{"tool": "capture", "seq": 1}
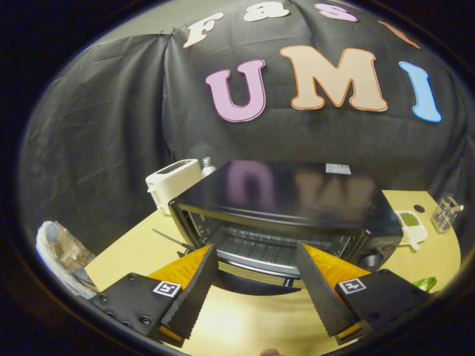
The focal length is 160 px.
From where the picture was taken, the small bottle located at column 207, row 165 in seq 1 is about 51.4 cm away.
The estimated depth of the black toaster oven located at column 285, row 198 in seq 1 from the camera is 21.0 cm.
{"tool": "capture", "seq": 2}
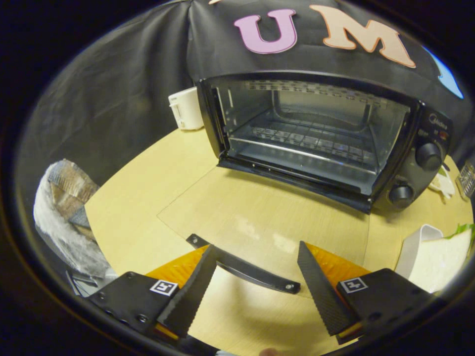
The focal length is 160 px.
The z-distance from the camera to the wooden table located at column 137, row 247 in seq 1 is 39.3 cm.
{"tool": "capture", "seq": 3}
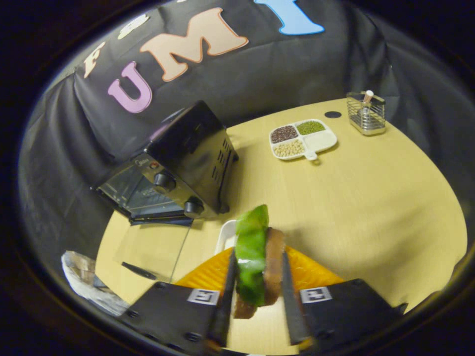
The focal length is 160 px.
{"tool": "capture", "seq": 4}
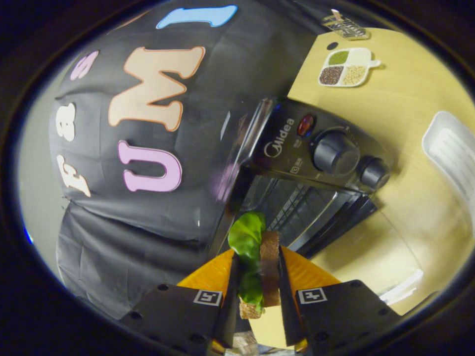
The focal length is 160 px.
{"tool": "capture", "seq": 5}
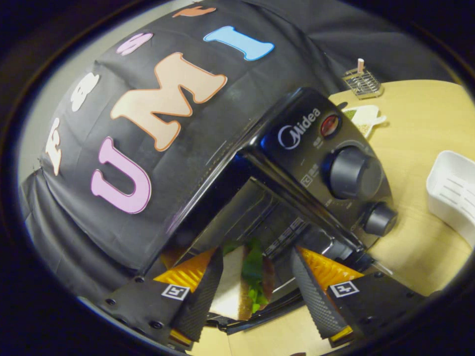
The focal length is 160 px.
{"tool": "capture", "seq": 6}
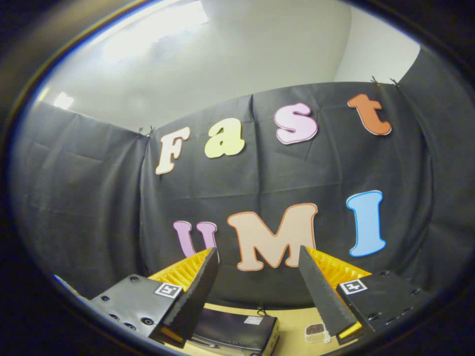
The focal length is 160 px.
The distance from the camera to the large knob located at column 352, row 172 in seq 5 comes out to 7.1 cm.
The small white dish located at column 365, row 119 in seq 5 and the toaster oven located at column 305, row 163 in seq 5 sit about 34.2 cm from each other.
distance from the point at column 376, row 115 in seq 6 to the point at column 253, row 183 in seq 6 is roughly 69.3 cm
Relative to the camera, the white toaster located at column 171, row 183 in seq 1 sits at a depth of 52.0 cm.
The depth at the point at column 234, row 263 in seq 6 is 63.6 cm.
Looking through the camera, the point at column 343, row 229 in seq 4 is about 20.0 cm away.
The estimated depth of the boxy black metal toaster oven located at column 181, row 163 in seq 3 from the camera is 23.9 cm.
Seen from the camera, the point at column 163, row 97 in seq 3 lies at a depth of 58.2 cm.
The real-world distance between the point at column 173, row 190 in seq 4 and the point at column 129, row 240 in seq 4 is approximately 47.9 cm.
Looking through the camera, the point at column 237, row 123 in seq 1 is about 67.6 cm away.
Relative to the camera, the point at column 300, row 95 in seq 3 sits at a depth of 49.4 cm.
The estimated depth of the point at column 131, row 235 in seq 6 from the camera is 81.2 cm.
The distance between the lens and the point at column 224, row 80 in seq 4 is 45.0 cm.
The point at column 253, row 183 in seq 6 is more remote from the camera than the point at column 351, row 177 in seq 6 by 16.2 cm.
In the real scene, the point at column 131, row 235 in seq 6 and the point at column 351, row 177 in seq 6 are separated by 123.7 cm, point to point.
